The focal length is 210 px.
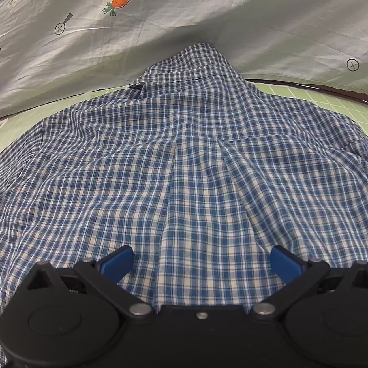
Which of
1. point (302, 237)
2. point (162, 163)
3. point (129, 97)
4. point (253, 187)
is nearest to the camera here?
point (302, 237)

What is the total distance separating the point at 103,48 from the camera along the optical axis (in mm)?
301

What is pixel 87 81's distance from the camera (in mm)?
347

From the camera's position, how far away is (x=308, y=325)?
3.9 centimetres

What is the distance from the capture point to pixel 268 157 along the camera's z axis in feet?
0.646

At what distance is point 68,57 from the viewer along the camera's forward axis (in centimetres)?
30.4

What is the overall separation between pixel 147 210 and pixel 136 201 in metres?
0.015

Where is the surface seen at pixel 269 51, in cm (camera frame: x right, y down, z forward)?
(14.3, -23.8, 29.9)

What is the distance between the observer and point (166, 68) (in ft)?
1.029

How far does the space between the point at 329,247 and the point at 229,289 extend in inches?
3.49

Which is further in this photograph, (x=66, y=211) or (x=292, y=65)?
(x=292, y=65)

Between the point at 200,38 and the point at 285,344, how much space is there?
1.271 feet

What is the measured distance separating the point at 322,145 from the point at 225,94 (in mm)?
138

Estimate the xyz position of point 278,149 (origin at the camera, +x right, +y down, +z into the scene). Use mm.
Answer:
(93, -36, 193)

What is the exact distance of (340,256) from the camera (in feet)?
0.406

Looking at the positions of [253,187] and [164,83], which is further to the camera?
[164,83]

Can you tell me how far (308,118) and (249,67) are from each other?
161mm

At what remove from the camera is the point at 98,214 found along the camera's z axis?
0.547 ft

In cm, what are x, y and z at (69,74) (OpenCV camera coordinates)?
(-22.7, -21.5, 32.8)

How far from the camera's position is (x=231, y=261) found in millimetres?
135

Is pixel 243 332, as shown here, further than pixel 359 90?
No

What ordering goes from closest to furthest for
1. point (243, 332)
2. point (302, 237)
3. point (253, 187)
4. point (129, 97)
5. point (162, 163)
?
point (243, 332), point (302, 237), point (253, 187), point (162, 163), point (129, 97)
